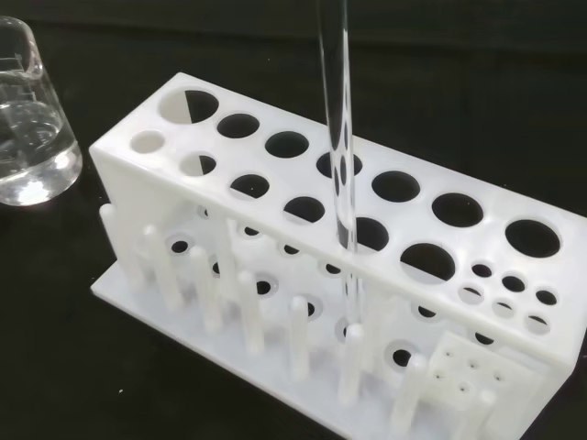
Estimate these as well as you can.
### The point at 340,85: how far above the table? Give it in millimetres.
168

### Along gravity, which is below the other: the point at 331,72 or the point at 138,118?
point at 138,118

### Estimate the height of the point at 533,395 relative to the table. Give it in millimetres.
60

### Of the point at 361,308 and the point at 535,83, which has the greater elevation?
point at 361,308

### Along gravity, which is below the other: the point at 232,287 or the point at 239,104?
point at 232,287

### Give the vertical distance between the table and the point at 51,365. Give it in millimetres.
0

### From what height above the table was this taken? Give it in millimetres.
270

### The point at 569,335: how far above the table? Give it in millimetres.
88

